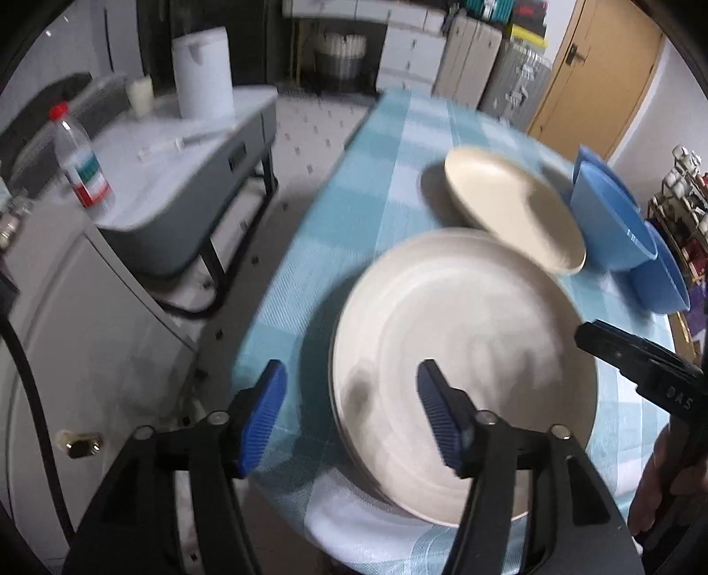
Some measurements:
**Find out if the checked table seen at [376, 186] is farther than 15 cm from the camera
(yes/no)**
yes

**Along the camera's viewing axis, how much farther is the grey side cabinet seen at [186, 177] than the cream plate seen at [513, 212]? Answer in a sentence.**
The grey side cabinet seen at [186, 177] is 9.5 cm farther back.

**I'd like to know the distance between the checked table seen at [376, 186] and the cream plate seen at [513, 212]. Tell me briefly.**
Approximately 16.4 cm.

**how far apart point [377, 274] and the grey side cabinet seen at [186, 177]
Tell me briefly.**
About 39.2 cm.

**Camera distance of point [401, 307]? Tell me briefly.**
The depth is 17.2 cm.

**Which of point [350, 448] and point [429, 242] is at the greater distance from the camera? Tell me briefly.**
Point [429, 242] is the more distant one.

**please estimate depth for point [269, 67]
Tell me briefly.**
The camera is 127.3 cm from point [269, 67].

